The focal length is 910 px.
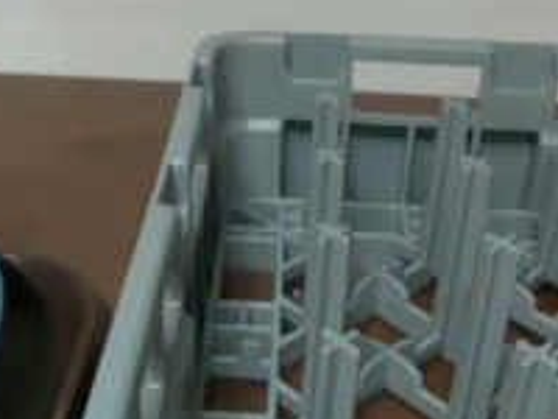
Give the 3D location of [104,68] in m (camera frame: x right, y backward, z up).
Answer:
(-0.120, -0.615, 0.096)

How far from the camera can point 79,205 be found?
1.549ft

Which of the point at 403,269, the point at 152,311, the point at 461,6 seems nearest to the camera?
the point at 152,311

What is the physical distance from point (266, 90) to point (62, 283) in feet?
0.425

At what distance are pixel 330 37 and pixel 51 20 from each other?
25.7 centimetres

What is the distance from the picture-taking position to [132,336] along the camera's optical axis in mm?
225

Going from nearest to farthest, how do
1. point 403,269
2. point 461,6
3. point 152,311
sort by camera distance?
point 152,311, point 403,269, point 461,6

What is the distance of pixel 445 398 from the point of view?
13.75 inches

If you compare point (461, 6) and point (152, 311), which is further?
point (461, 6)

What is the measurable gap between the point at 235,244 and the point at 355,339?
0.081 m

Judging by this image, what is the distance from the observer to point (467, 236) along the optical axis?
35.3cm

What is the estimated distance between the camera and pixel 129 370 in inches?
8.44

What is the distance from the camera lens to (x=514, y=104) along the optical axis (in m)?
0.419

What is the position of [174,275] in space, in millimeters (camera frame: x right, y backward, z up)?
(-33, -278, -20)

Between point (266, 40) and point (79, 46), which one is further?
point (79, 46)

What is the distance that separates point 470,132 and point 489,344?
14.7 cm

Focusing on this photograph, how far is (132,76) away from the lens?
61.6 centimetres

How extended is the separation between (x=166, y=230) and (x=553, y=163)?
225 millimetres

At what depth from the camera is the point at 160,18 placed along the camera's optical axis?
595mm

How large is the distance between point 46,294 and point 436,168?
7.28 inches

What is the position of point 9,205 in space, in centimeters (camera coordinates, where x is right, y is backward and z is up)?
(-14.1, -46.9, 0.2)

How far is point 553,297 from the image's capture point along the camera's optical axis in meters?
0.421
